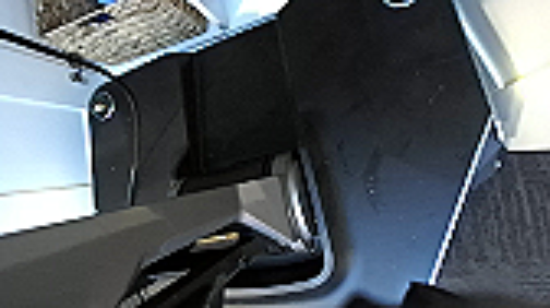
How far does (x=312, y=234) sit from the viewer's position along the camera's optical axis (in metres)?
0.34

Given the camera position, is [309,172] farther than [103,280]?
Yes

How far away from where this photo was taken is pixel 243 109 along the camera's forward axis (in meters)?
0.49

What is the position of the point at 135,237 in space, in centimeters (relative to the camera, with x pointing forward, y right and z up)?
(14.1, -6.5, -4.0)

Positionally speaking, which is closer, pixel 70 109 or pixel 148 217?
pixel 148 217

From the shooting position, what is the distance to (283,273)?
406 millimetres

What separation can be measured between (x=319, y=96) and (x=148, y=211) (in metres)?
0.32

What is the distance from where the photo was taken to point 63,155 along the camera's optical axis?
64.6 cm

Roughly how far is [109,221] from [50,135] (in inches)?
25.24

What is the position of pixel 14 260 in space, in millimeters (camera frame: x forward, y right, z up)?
(97, -87, -36)

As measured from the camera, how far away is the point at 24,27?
674 millimetres

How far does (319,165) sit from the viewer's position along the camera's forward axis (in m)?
0.40

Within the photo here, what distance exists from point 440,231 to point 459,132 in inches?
4.78

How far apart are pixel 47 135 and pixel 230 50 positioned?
449 mm

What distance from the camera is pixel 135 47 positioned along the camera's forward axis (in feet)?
2.28

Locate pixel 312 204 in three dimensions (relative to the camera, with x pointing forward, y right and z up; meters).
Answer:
(0.361, 0.058, -0.061)

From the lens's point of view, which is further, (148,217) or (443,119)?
(443,119)

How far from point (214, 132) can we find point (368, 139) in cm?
25.7

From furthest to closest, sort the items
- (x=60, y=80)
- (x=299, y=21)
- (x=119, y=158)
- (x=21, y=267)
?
(x=60, y=80) → (x=119, y=158) → (x=299, y=21) → (x=21, y=267)

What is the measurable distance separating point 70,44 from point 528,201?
3.339 ft

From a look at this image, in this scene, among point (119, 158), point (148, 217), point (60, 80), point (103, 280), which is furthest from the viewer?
point (60, 80)

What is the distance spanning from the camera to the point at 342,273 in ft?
1.21

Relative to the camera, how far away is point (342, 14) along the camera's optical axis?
16.34 inches
